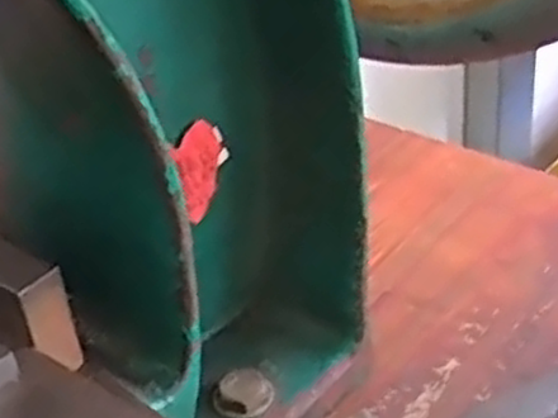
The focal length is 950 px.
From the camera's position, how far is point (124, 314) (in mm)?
338

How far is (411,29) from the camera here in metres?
0.390

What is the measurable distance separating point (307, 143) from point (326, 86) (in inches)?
1.09

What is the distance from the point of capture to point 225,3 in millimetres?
354

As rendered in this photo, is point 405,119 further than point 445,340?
Yes

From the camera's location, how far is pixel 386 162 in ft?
1.804

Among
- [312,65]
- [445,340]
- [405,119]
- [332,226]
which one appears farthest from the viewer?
[405,119]

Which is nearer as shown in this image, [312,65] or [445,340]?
[312,65]

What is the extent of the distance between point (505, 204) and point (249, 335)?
0.603 ft

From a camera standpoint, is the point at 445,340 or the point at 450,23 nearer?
the point at 450,23

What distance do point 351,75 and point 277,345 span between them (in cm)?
12.9

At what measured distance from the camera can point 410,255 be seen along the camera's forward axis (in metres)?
0.481

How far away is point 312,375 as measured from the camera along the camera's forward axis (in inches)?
15.97

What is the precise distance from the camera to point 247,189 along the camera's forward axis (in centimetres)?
39.8

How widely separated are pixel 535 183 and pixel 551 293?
98 millimetres

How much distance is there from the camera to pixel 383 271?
47.2 cm

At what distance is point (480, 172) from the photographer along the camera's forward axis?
1.828ft

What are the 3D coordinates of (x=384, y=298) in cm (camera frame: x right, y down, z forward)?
(5.3, 4.4, 46.4)

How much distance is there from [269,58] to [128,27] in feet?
0.197

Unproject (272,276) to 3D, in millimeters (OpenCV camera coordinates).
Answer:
(-3, 30, 412)

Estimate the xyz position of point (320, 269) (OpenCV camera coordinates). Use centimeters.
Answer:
(1.8, 2.6, 40.6)

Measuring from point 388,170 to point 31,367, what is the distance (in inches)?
11.55

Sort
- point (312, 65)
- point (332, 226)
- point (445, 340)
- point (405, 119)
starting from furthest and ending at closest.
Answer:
point (405, 119) > point (445, 340) > point (332, 226) > point (312, 65)
